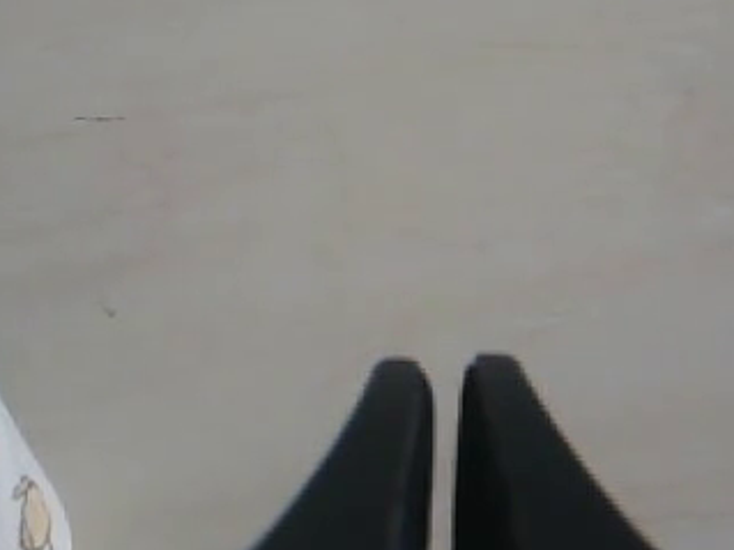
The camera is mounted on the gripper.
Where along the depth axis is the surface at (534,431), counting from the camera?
It's roughly 102mm from the lens.
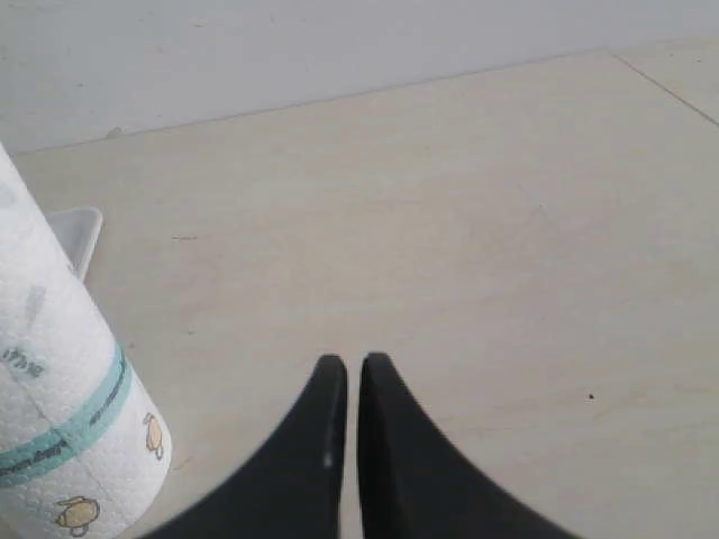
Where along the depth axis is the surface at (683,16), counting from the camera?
It's roughly 658mm from the lens.
